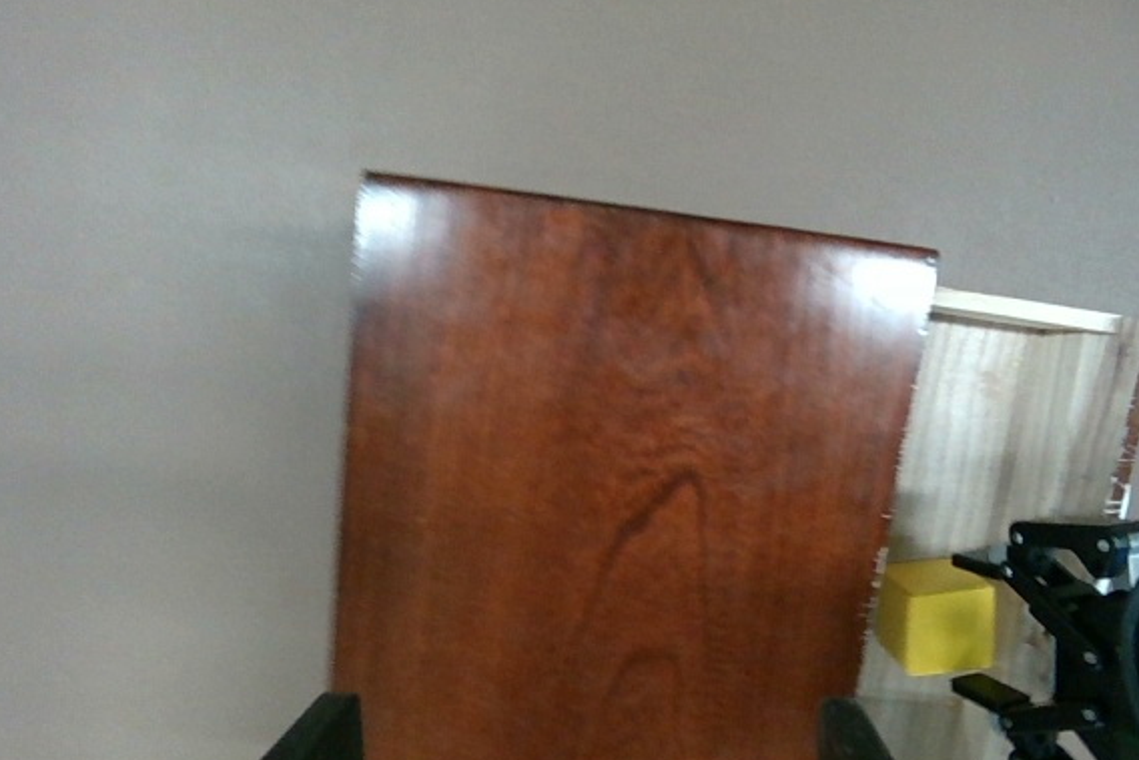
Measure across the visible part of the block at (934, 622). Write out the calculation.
Physical size ~ 6.4 cm
Edge pixels: (934, 560), (934, 672)
Apparent size = 672 - 560 = 112 px
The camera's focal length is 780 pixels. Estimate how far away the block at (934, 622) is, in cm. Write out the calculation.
Depth = focal length * physical size / apparent size = 780 * 6.4 / 112 = 44.6 cm
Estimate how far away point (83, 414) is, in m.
0.548
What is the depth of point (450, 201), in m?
0.336
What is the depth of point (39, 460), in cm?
55.2
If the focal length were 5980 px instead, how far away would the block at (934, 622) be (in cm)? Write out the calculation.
Depth = focal length * physical size / apparent size = 5980 * 6.4 / 112 = 341.7 cm
